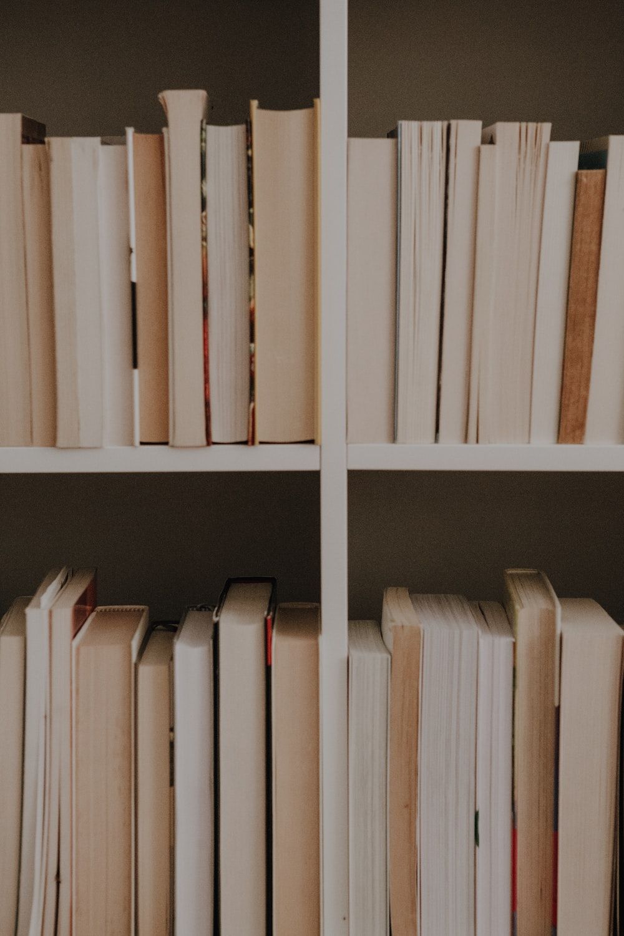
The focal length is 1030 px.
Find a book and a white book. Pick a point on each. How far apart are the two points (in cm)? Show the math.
Book: at (185, 265), depth ≈ 63.7 cm
White book: at (457, 277), depth ≈ 65.3 cm
Offset in the image plane ≈ 17.2 cm
Depth offset = 65.3 − 63.7 = 1.6 cm
Straight-line distance = √(offset in the image plane² + depth offset²) = √(17.2² + 1.6²) = 17.3 cm
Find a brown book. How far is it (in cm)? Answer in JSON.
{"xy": [151, 287], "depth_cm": 65.0}
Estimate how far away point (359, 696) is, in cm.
67.0
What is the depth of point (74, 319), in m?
0.65
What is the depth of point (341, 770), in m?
0.67
